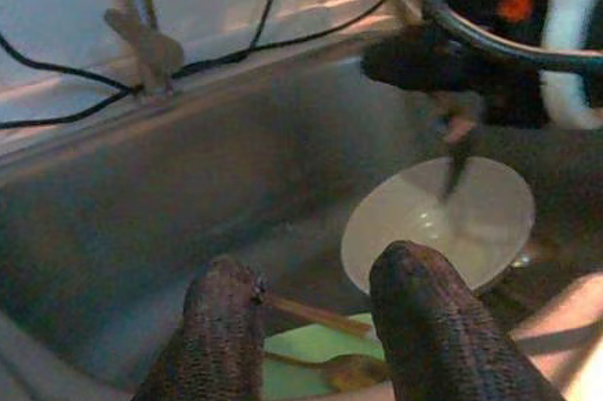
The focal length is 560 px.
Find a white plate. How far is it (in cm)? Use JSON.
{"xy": [482, 229], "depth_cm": 43.8}
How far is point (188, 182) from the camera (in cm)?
48.9
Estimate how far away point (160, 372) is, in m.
0.071
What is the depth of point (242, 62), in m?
0.596
